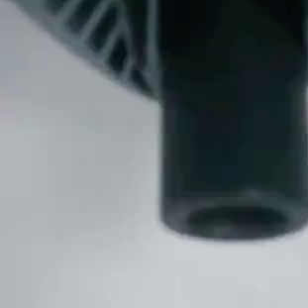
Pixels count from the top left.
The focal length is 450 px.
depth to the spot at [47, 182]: 19.2 centimetres
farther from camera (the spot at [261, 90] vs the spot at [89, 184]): the spot at [89, 184]
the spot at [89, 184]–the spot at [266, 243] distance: 7.5 centimetres
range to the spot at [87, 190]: 18.7 centimetres
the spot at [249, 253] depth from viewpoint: 16.5 centimetres
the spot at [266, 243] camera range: 16.5 centimetres
